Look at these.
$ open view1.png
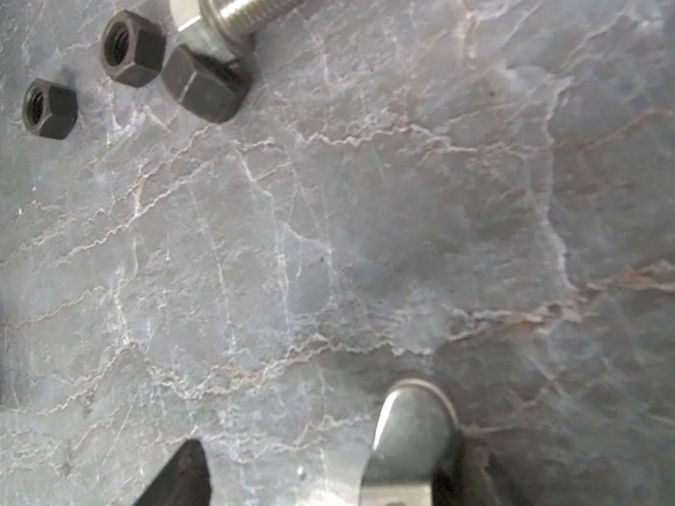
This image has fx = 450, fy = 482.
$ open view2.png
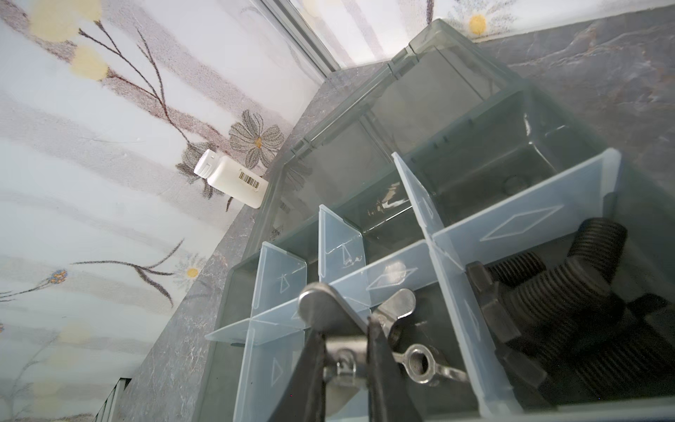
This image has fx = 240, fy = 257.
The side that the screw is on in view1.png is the left.
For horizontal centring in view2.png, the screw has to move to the left.
